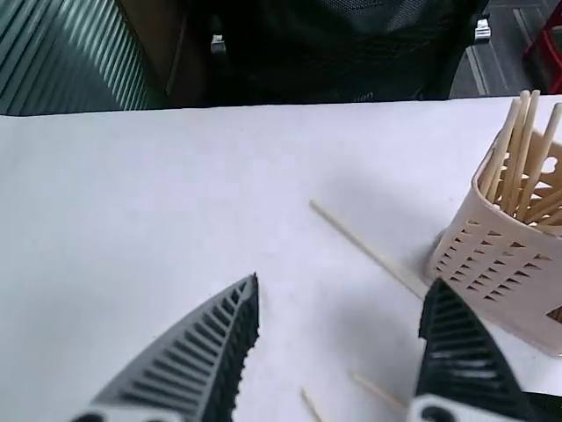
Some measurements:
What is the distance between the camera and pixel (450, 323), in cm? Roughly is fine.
10 cm

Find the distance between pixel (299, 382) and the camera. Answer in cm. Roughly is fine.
35 cm

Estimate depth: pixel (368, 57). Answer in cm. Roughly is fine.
74 cm

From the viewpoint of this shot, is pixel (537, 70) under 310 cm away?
yes

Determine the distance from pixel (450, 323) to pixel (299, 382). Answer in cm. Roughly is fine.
28 cm

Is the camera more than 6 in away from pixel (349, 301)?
yes

